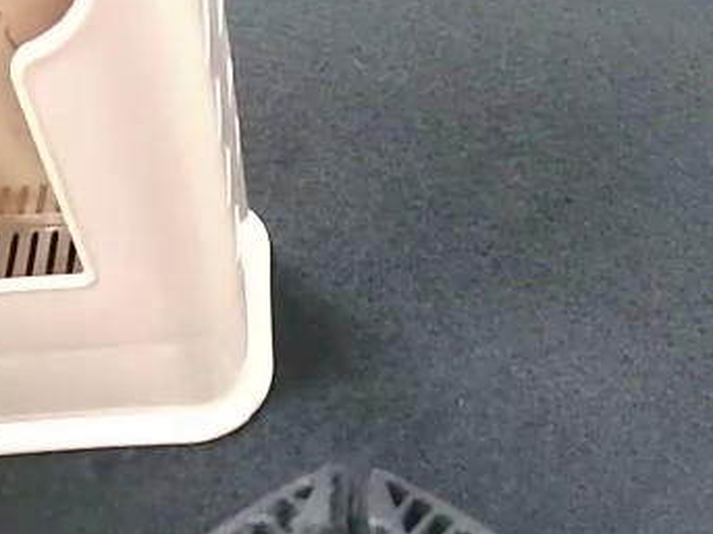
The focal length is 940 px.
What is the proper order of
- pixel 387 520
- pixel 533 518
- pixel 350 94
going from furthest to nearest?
pixel 350 94
pixel 533 518
pixel 387 520

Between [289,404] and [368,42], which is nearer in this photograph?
[289,404]

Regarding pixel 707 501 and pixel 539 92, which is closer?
pixel 707 501

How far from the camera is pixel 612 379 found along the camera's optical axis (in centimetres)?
21.5

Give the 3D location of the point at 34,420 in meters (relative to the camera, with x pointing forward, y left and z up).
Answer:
(0.205, 0.069, -0.033)

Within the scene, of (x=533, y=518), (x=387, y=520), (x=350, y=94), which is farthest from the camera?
(x=350, y=94)

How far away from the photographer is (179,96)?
0.143m

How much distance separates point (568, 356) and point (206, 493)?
0.290 feet

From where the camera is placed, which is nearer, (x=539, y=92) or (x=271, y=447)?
(x=271, y=447)

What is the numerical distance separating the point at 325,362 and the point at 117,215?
7.4cm

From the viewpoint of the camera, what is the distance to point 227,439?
206mm

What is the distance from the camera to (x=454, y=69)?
0.925 feet

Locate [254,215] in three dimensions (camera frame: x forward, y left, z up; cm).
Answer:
(24.2, 2.6, 1.3)

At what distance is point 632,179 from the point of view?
25.4 centimetres

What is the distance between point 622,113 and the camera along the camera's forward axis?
270 millimetres

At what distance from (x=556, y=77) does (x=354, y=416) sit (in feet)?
0.419

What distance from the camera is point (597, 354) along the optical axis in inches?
8.66

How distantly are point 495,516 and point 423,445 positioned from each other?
0.074 feet

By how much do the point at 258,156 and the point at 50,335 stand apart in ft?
0.305

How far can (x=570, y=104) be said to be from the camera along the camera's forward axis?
0.895ft

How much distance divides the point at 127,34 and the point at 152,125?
0.054 feet

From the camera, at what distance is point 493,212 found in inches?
9.74

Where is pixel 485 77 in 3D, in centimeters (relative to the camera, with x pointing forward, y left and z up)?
(28.0, -3.8, 5.5)
